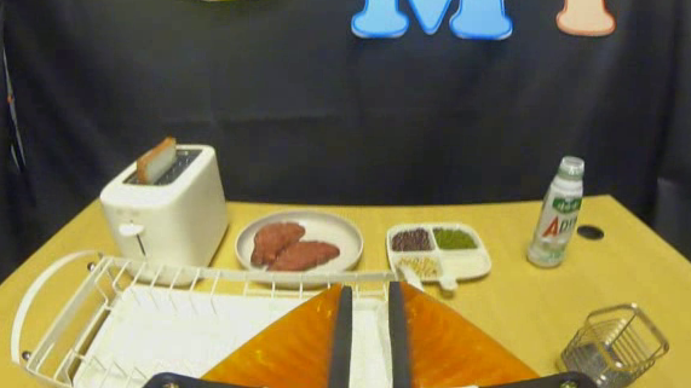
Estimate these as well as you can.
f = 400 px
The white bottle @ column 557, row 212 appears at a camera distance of 49.8 cm.
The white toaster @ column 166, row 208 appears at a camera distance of 46.0 cm.
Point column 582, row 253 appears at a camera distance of 56.8 cm.
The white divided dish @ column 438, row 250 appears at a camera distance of 59.4 cm.
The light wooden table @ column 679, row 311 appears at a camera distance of 39.1 cm.
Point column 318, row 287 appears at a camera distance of 50.7 cm.
